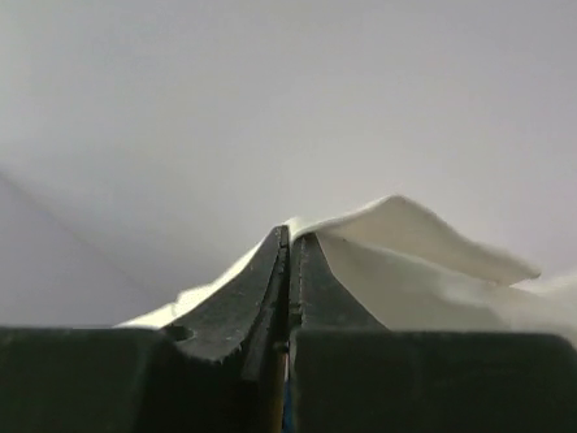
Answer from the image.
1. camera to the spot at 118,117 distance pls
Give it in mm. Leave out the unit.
674
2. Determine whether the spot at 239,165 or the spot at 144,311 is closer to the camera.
spot at 239,165
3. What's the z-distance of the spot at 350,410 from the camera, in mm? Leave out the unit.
32
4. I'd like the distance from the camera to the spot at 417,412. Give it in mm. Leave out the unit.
31
